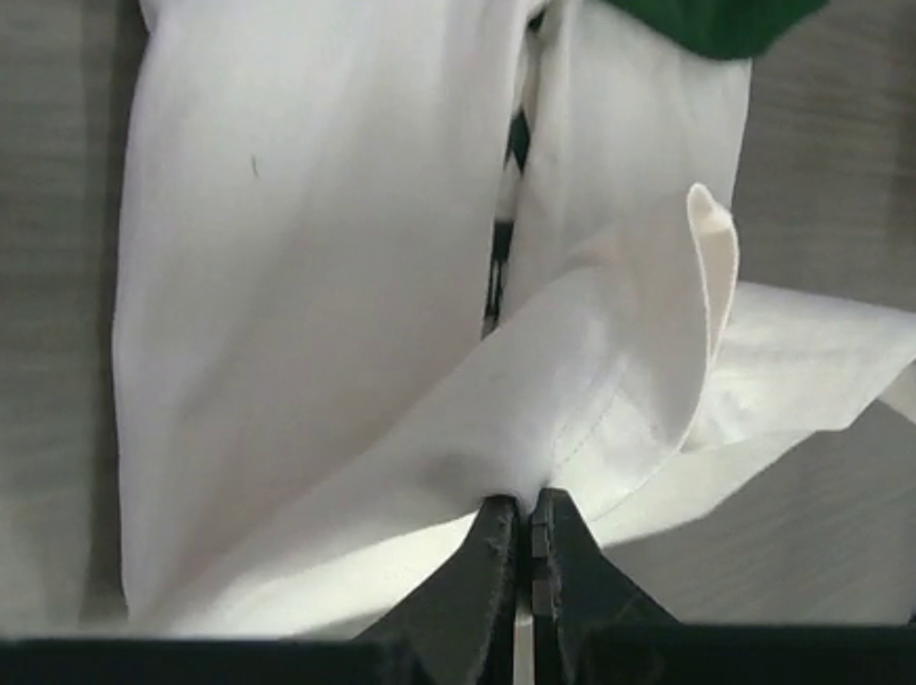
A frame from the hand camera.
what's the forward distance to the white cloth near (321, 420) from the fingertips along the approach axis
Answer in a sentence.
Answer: The approach depth from the fingertips to the white cloth near (321, 420) is about 72 millimeters.
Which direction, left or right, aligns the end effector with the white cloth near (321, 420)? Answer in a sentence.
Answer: Relative to the gripper, the white cloth near (321, 420) is on the left.
